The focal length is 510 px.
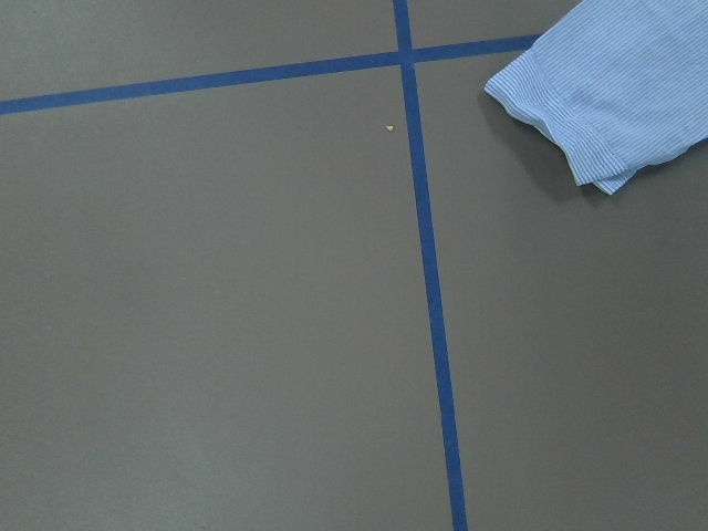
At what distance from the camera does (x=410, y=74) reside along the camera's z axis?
36.6 centimetres

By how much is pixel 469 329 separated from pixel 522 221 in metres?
0.084

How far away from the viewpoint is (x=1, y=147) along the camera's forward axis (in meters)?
0.377

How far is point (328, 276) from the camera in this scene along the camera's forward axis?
1.201 feet

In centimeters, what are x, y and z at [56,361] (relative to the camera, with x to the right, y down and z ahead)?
(-21.6, 6.7, 37.3)

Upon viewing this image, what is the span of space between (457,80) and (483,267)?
5.28 inches

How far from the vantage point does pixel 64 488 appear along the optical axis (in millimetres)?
371

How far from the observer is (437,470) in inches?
14.21

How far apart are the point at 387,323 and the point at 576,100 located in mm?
204

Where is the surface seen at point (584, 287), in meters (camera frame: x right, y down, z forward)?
(0.161, 0.013, 0.360)

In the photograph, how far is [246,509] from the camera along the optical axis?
0.366 m

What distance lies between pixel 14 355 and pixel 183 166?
0.607ft

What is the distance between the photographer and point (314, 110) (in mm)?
368

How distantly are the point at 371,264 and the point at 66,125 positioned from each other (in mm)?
244

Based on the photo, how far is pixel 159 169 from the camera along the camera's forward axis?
1.221ft

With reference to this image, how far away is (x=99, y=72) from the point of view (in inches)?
14.75

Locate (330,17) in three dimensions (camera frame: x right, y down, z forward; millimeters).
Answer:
(-17, -180, 369)

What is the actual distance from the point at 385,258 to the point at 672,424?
22.9cm
